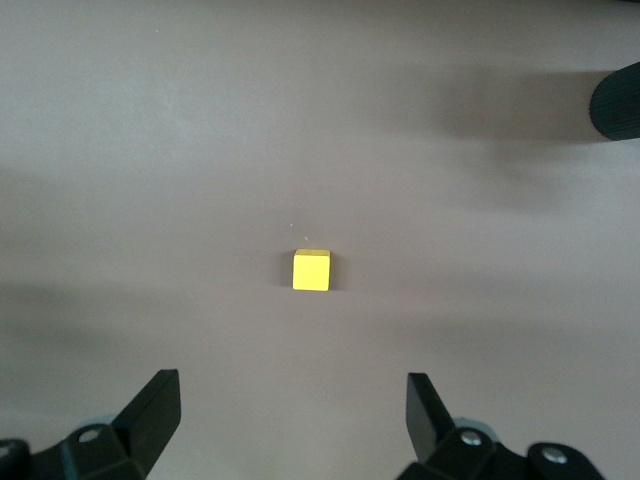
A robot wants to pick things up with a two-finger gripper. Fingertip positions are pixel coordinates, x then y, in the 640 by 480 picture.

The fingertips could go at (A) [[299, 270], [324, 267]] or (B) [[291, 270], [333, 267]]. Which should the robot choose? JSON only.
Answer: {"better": "B", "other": "too_narrow"}

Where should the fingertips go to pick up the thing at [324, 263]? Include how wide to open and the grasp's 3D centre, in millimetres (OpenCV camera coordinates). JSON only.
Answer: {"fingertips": [[288, 267], [335, 268]], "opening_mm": 68, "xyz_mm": [-15, 39, 560]}

